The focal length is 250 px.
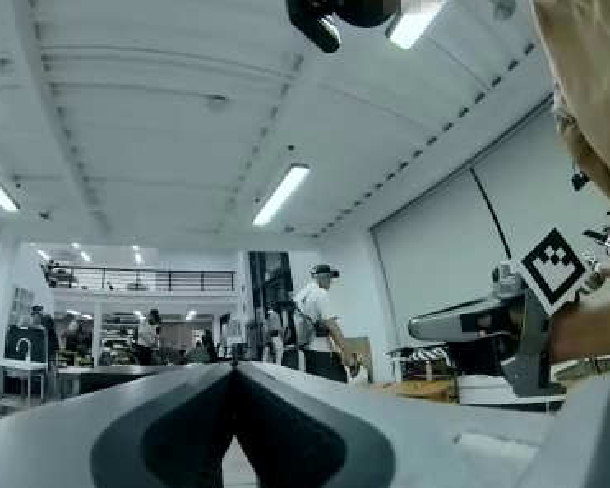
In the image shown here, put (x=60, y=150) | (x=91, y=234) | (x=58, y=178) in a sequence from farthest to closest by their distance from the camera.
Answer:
(x=91, y=234), (x=58, y=178), (x=60, y=150)

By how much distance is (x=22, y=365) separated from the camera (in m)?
1.594

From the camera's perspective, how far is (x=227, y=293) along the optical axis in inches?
196.99

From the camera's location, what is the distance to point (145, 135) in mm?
1764

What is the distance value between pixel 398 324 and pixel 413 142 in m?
2.429

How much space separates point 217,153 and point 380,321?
312.2 cm

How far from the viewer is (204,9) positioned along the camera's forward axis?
40.87 inches

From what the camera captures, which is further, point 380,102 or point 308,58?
point 380,102

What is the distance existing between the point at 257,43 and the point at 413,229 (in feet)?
9.682

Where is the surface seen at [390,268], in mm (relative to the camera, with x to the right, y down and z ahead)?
(1270, 362, 3751)

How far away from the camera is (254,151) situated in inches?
93.34

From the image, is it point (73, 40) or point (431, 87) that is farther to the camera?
point (431, 87)

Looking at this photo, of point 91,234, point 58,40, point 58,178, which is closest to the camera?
point 58,40

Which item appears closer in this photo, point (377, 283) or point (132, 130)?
point (132, 130)

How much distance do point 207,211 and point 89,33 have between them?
2.557m

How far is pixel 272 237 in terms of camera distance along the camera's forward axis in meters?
4.397

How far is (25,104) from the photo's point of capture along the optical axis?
95.8 cm

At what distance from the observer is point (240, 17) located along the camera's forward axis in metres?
1.160

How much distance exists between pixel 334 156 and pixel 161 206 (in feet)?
7.368

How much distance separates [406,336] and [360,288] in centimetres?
97.6

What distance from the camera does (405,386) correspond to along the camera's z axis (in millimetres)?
2382

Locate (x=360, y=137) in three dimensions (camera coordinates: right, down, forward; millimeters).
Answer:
(615, -1096, 2526)

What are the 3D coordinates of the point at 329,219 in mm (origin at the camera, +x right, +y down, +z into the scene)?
(425, -416, 4297)
